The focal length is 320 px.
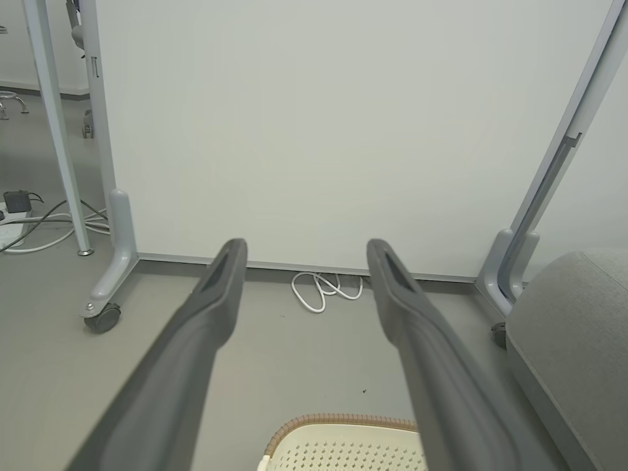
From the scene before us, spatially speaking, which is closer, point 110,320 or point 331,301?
point 110,320

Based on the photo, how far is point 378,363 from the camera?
69.5 centimetres

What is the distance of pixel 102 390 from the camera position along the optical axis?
1.838 feet

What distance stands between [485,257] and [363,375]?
47.2 centimetres

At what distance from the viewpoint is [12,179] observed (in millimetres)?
1176

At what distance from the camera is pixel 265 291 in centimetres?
84.2

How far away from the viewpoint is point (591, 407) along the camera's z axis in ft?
1.480

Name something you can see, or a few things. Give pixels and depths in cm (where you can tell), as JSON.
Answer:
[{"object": "coiled white cable", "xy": [318, 287]}, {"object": "wheeled partition", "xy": [318, 131], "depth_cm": 66.1}]

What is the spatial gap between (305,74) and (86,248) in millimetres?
749

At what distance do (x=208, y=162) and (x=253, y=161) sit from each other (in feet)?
0.316

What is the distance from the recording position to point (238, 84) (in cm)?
60.6

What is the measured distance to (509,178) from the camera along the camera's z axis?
74.2 cm

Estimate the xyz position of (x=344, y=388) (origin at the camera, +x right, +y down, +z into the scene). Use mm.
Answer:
(60, 301, 632)

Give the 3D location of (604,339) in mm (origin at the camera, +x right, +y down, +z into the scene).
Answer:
(426, 153, 453)

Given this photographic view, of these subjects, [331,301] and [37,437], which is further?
[331,301]

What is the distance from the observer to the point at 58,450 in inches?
18.53

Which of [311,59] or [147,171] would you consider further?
[147,171]

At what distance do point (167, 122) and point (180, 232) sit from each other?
0.256m
